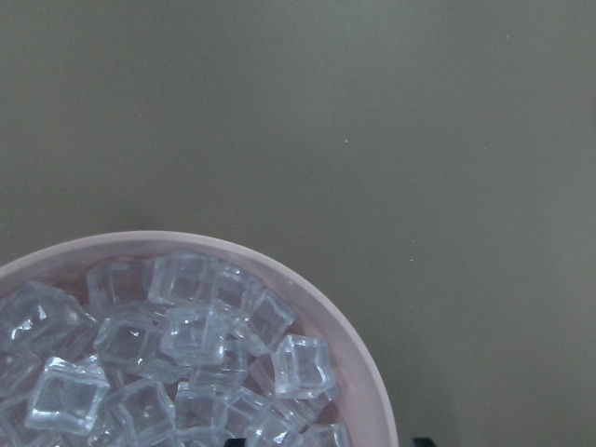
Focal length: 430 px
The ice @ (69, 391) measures 2.6 cm across.
